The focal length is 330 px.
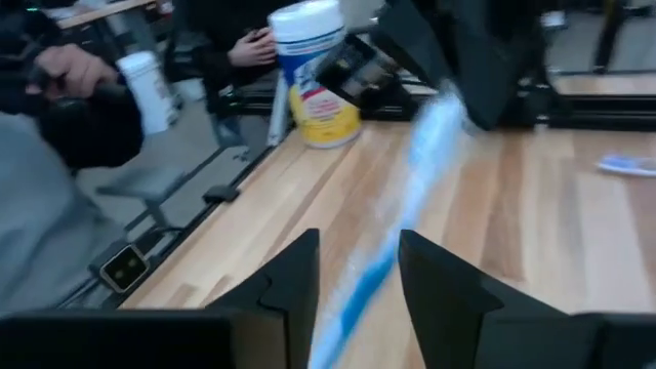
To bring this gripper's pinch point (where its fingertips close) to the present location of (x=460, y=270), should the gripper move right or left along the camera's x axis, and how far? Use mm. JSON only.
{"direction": "right", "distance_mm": 20}

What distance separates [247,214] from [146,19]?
10.797 ft

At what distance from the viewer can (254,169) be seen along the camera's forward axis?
56.3cm

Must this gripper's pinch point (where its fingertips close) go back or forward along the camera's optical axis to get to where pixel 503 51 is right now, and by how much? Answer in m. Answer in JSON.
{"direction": "forward", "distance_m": 0.036}

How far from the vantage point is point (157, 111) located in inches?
116.30

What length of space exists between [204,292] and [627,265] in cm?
42.2

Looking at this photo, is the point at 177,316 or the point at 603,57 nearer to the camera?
the point at 177,316

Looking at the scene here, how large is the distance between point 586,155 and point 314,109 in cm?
37.7

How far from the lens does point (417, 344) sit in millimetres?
283

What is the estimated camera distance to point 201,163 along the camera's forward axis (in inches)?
90.50

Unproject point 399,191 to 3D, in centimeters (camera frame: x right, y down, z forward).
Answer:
(9.5, 0.8, 44.5)

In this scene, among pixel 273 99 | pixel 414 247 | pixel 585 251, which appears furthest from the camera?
pixel 273 99

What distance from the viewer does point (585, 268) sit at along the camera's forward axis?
306mm

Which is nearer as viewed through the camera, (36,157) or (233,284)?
(233,284)

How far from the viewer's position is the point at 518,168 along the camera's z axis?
17.02 inches

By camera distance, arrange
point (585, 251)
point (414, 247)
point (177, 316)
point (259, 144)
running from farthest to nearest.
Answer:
point (259, 144)
point (585, 251)
point (414, 247)
point (177, 316)

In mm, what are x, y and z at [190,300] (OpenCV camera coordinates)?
(-154, 129, 369)

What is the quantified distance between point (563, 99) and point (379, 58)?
0.418 metres

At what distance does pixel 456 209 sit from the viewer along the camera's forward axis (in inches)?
15.64

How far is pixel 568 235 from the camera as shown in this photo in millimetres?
338

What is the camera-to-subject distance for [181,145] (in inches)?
103.35

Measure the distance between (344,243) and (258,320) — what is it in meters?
0.351

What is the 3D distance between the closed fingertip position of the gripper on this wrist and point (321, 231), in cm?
30.9

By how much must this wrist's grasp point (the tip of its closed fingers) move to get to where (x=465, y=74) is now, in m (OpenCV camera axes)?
(0.047, -0.065, 0.029)

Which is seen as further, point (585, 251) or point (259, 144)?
point (259, 144)

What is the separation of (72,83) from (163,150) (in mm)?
2339

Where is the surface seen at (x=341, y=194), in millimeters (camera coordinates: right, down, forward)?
(19, 12, 464)
